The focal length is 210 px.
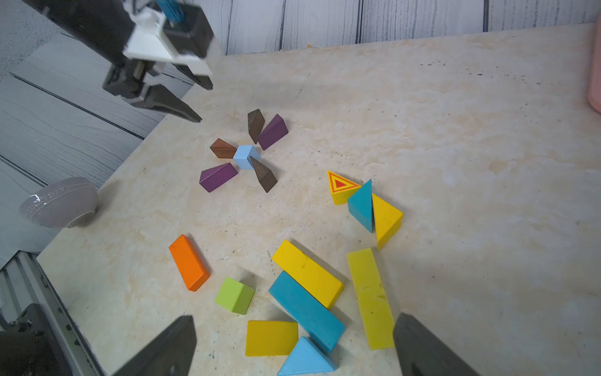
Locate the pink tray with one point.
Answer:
[596, 81]

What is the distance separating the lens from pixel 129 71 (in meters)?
0.24

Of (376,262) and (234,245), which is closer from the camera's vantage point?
(376,262)

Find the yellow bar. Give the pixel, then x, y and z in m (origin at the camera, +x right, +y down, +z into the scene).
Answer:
(307, 274), at (0.013, 0.079, 0.241)

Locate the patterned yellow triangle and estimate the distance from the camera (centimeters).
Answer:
(341, 187), 26.7 centimeters

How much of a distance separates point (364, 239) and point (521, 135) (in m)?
0.22

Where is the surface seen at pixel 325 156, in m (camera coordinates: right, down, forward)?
(0.047, -0.065, 0.337)

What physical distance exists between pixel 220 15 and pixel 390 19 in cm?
47.4

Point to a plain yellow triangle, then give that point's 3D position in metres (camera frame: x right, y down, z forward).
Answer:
(387,218), at (0.099, 0.019, 0.229)

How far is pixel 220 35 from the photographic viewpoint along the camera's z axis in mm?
651

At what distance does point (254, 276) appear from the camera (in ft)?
0.90

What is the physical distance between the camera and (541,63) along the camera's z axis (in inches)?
11.54

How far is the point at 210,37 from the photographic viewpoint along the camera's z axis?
8.28 inches

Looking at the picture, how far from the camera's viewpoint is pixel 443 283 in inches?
8.19

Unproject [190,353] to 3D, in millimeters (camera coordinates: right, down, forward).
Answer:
(-44, 59, 87)

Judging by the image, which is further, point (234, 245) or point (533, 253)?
point (234, 245)

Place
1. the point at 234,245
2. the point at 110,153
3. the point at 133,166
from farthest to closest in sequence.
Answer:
1. the point at 110,153
2. the point at 133,166
3. the point at 234,245

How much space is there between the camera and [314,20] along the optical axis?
0.51 meters

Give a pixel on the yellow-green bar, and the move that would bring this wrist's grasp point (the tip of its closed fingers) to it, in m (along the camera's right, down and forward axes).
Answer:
[370, 297], offset (0.074, 0.041, 0.115)

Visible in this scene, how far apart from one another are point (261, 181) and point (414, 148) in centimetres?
22.2

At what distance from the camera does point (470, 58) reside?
1.114ft

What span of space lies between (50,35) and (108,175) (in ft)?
0.98

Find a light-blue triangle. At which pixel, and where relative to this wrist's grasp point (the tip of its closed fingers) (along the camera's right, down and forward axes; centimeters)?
(305,359), offset (0.8, 8.4, 9.5)
